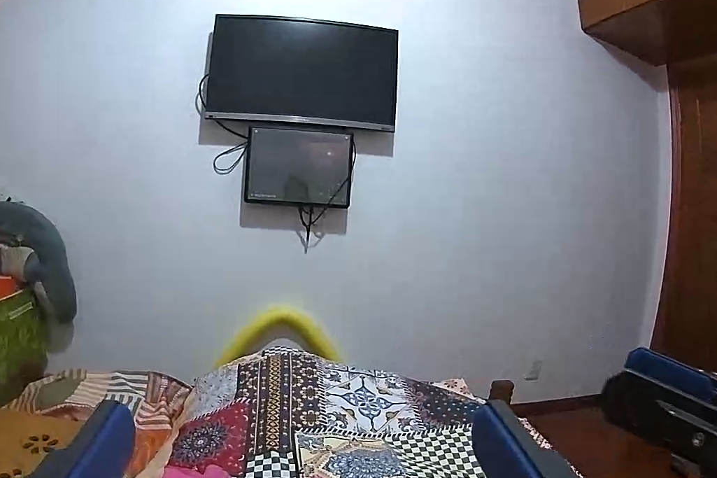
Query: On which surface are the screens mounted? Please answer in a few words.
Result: On the wall
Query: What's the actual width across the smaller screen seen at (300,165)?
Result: About 0.38 m.
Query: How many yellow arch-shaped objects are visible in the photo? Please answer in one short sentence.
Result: There is one yellow arch-shaped object.
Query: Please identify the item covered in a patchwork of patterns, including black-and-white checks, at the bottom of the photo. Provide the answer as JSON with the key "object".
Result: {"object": "bed"}
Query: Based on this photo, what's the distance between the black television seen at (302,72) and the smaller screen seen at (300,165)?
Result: I'd say 0.37 m.
